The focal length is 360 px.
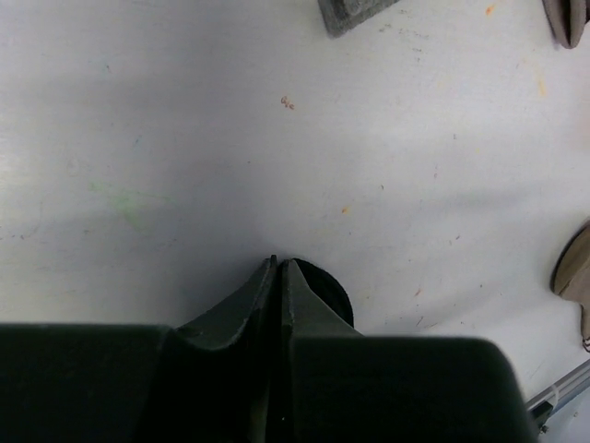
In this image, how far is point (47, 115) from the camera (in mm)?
94

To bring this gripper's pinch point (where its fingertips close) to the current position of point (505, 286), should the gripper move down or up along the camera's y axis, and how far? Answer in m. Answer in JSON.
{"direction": "down", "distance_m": 0.032}

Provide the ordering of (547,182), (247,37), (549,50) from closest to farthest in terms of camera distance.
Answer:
(247,37), (549,50), (547,182)

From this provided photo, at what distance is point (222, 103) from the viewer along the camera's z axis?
0.116 metres

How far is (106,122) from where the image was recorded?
0.102m

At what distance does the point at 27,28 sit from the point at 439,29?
0.143 metres

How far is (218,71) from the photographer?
111mm

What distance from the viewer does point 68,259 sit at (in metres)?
0.111

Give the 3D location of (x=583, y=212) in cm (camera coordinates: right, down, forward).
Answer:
(24.6, -0.9, 30.3)

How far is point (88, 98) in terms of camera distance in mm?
97

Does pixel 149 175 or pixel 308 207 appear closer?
pixel 149 175

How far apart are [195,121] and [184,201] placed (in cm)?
2.7

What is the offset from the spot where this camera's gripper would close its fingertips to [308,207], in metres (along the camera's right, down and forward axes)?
(0.012, -0.025, 0.001)

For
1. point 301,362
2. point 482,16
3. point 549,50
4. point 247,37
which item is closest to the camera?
point 301,362

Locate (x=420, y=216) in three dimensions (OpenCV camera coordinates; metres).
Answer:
(0.068, -0.004, 0.192)

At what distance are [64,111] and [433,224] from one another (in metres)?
0.177

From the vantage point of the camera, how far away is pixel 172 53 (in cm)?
10.3

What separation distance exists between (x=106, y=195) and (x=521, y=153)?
0.226 meters

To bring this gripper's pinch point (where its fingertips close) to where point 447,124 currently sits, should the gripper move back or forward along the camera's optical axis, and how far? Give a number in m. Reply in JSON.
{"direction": "forward", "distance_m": 0.024}

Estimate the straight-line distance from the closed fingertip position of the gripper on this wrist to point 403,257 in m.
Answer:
0.082

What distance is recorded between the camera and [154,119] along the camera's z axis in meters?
0.108

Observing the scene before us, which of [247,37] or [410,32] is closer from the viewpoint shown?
[247,37]

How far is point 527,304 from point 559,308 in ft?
0.283

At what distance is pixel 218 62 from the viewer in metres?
0.110

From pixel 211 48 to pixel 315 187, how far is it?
0.065m

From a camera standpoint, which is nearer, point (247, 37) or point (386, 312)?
point (247, 37)

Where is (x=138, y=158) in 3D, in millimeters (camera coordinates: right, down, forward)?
(-47, -20, 110)
